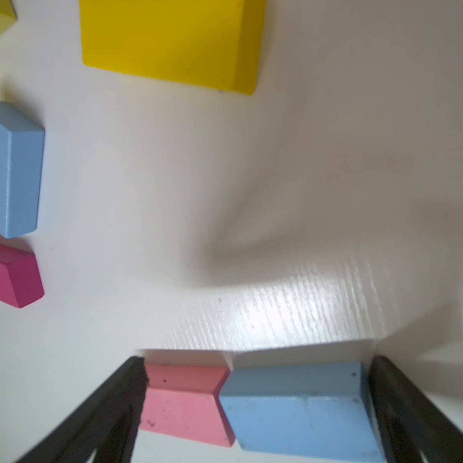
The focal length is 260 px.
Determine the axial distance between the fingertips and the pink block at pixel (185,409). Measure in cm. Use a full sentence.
The axial distance from the jaws to the pink block at pixel (185,409) is 0.8 cm.
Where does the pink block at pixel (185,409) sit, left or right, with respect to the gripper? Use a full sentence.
Aligning the TCP with the pink block at pixel (185,409) requires a shift to the left.
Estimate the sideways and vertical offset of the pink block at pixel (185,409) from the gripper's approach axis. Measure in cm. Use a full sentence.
In the tool frame, pointing the fingers straight at the pink block at pixel (185,409) calls for a shift of 3.2 cm to the left and 3.3 cm down.
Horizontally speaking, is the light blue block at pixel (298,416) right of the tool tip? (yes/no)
yes
